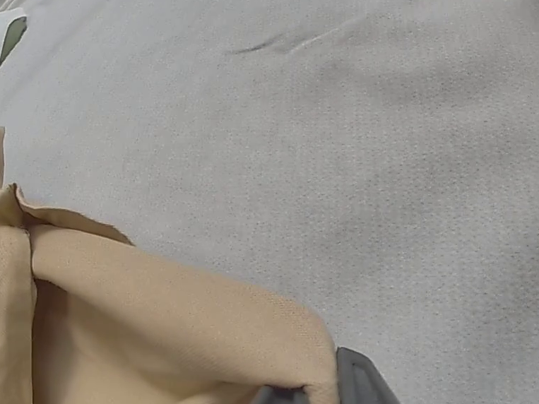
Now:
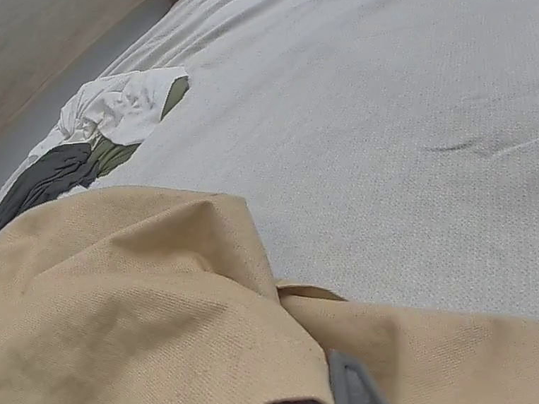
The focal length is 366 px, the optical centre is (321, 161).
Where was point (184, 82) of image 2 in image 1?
[22, 24]
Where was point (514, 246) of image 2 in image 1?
[303, 136]
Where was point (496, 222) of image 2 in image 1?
[288, 115]
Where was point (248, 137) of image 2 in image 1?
[74, 68]
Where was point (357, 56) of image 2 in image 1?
out of view
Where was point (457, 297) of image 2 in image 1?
[247, 193]
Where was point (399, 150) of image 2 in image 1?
[205, 57]
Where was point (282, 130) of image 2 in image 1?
[104, 55]
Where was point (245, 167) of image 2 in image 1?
[69, 98]
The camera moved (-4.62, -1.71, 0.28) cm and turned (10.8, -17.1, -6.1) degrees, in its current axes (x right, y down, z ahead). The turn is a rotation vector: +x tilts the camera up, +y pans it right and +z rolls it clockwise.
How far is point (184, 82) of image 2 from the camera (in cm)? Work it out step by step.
In image 1: (22, 24)
Lens distortion: too large to triangulate
Depth by eye ~ 49.9 cm
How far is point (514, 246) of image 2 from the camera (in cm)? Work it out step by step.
In image 1: (303, 136)
Lens distortion: too large to triangulate
Depth by eye ~ 14.5 cm
